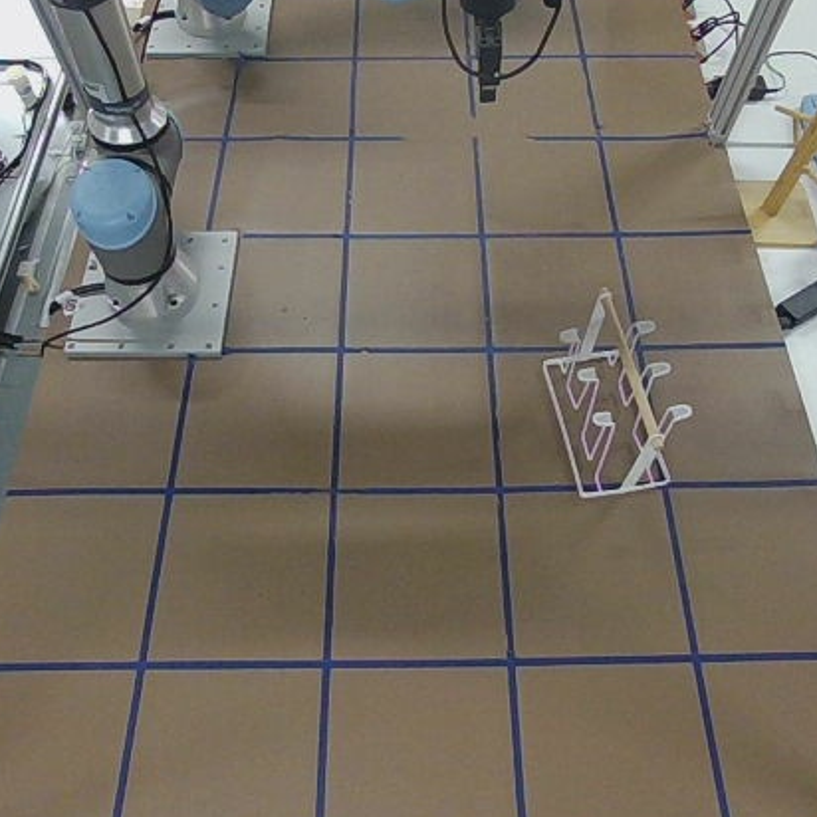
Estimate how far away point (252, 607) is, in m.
0.981
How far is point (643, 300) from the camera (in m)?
1.221
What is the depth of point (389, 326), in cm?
120.4
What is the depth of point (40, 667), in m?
0.946
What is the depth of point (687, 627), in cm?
96.4
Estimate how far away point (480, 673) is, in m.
0.939
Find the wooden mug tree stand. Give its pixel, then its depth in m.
(782, 209), 1.391 m
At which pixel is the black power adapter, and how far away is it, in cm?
(804, 304), 128.4 cm
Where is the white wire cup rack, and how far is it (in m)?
(601, 383), 1.145 m
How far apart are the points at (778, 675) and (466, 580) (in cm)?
41.3
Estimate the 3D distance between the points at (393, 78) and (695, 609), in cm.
115.3
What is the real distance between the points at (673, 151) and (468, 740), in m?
1.105
